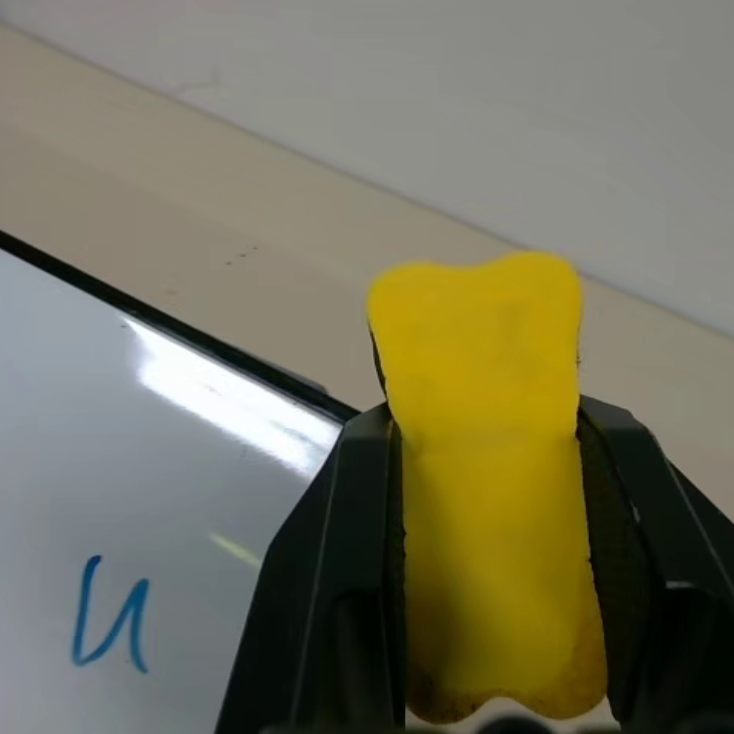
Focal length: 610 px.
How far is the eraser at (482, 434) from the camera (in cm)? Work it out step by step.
Actual size ≈ 6.4 cm
Edge pixels: (471, 267), (501, 696)
Apparent size = sqrt((501 - 471)^2 + (696 - 267)^2) = 430 px
Distance = focal length * actual size / apparent size = 610 * 6.4 / 430 = 9.1 cm
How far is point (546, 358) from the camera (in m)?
0.092
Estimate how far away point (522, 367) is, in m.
0.091
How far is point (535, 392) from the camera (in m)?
0.090
